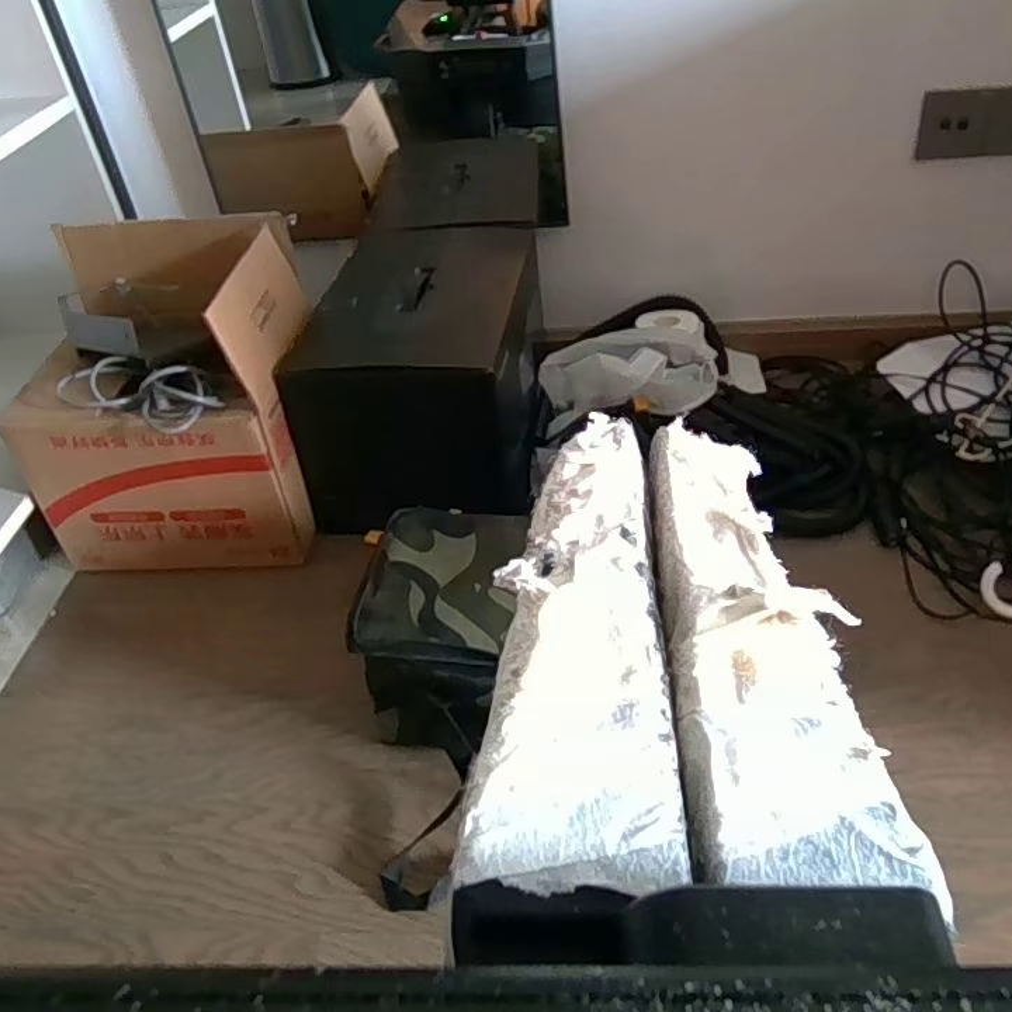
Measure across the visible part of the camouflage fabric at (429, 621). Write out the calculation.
Actual size ~ 23.6 cm
Edge pixels: (399, 743), (457, 515)
Size in the image = sqrt((457 - 399)**2 + (743 - 515)**2) = 235 px
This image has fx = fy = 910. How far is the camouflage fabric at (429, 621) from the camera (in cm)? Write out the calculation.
Distance = focal length * actual size / size in the image = 910 * 23.6 / 235 = 91.4 cm
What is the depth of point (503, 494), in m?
1.12
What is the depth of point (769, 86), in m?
1.19
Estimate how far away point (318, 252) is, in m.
1.42
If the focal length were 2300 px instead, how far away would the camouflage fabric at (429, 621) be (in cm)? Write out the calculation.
Distance = focal length * actual size / size in the image = 2300 * 23.6 / 235 = 231.0 cm
